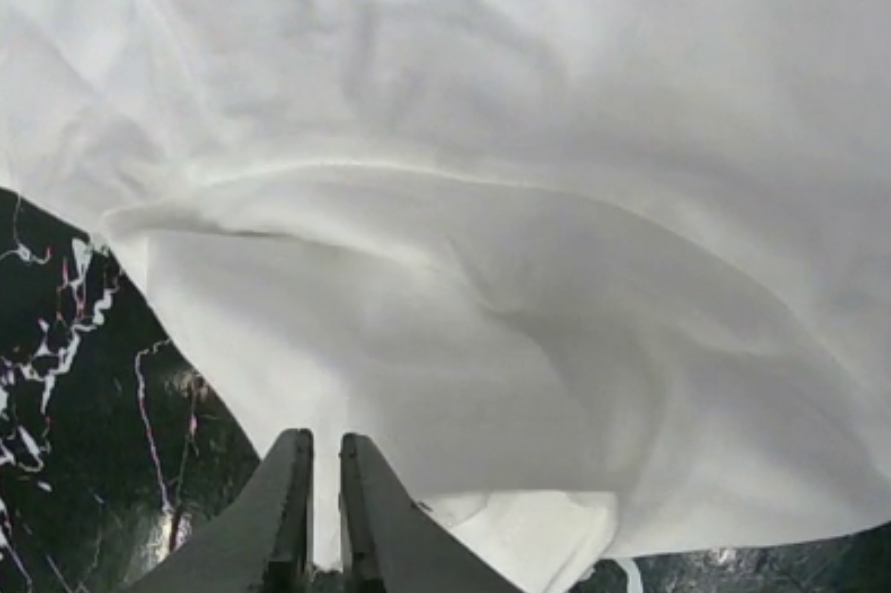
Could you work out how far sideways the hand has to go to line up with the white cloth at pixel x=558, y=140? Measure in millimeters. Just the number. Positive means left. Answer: -53
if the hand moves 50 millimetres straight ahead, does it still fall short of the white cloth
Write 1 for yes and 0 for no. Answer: 1
